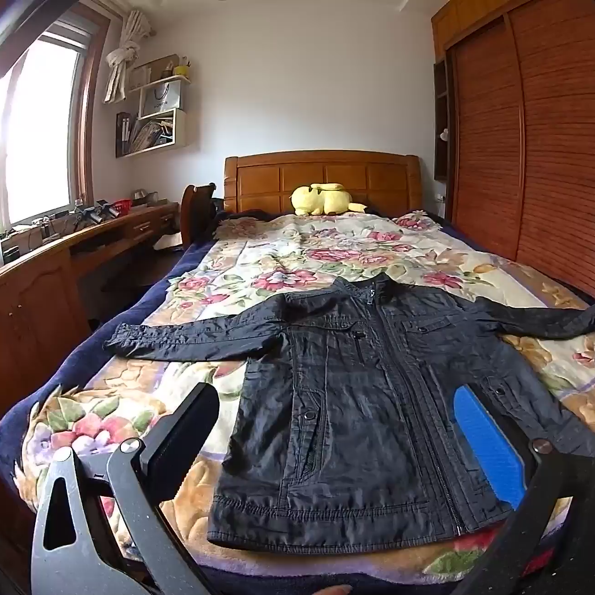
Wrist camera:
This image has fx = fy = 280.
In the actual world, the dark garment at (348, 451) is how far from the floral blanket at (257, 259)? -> 0.91 meters
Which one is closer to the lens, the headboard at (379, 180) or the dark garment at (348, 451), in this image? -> The dark garment, by the look of it.
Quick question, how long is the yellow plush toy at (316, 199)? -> Approximately 0.37 meters.
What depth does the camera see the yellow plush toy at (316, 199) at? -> I'd say 1.63 meters.
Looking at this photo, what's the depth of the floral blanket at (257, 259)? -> The floral blanket at (257, 259) sits about 1.07 meters away.
